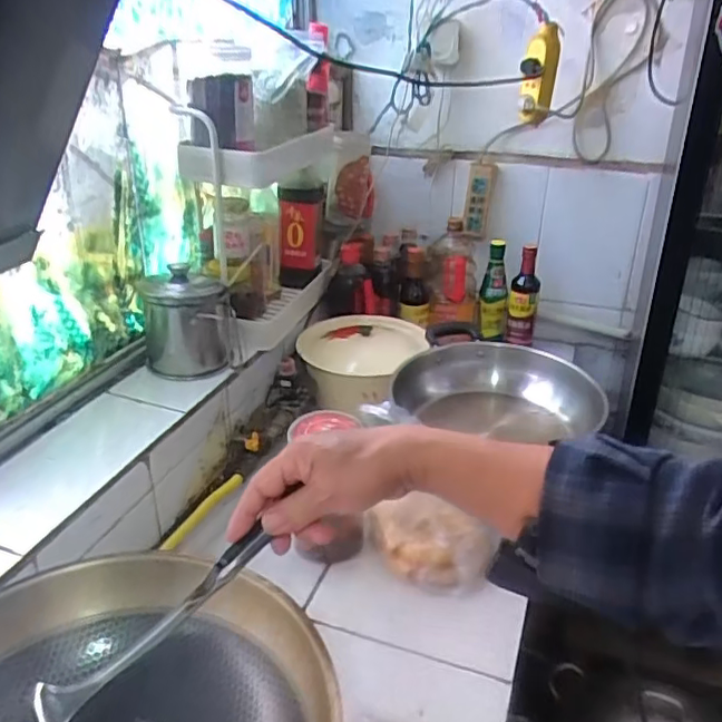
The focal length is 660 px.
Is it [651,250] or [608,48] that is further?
[651,250]

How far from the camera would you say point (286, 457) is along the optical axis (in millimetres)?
482

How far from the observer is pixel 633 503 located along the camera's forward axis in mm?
413

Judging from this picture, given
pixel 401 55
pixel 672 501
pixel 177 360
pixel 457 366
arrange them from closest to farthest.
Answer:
pixel 672 501, pixel 177 360, pixel 457 366, pixel 401 55

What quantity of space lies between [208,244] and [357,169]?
16.12 inches

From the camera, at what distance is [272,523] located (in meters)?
0.480

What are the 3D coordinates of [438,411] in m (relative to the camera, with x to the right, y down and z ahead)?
(0.131, 0.086, 1.107)

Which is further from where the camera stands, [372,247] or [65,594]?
[372,247]

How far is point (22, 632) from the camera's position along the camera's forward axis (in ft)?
1.700

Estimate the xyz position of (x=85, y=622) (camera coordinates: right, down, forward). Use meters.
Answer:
(-0.228, 0.216, 0.541)

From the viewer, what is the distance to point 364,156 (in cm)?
137.3

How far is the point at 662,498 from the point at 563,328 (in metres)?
1.065

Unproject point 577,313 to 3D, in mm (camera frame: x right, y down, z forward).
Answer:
(472, -103, 1427)

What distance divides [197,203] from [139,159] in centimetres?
13.3

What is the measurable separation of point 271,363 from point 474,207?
567 mm

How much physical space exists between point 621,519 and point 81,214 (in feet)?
2.586

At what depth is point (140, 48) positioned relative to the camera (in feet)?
3.321

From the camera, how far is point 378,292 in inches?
52.19

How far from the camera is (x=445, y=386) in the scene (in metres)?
1.122

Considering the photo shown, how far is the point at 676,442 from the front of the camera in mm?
1131

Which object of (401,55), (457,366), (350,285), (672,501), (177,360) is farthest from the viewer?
(401,55)

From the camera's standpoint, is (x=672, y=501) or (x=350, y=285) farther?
(x=350, y=285)

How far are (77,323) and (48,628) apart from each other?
0.500 meters
